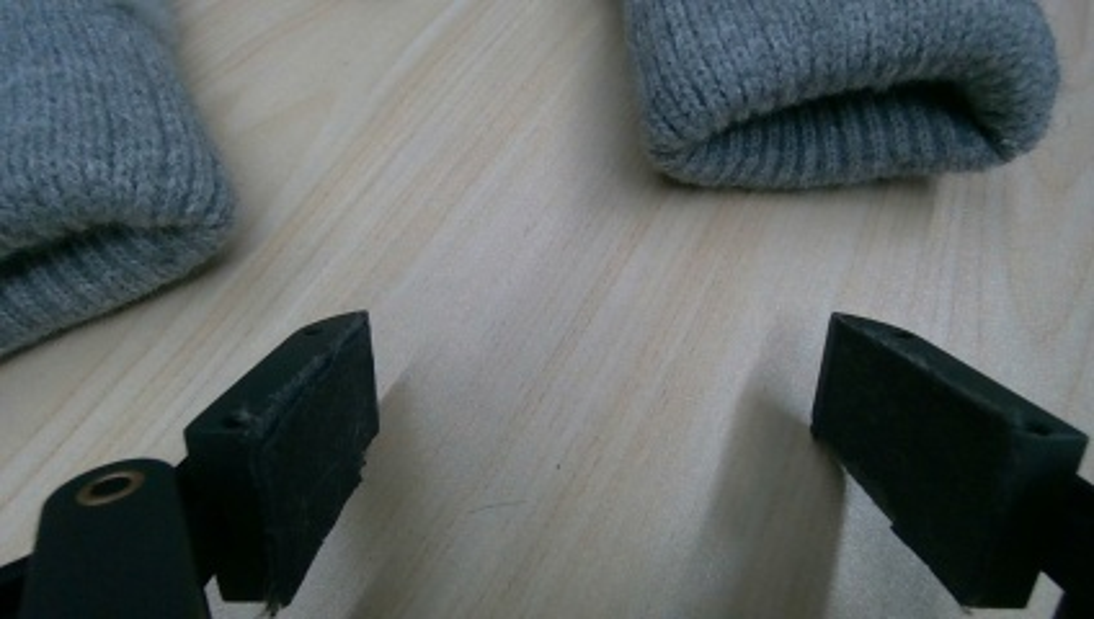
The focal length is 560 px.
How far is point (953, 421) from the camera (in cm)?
6.6
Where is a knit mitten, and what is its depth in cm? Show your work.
Pixel: (806, 94)
Endpoints: (641, 94), (1054, 94)
Size in pixels = 1054 - 641 = 413 px
Actual size ≈ 7.8 cm
Depth = focal length · actual size / size in pixels = 560 · 7.8 / 413 = 10.6 cm
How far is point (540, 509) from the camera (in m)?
0.098
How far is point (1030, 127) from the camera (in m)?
0.110
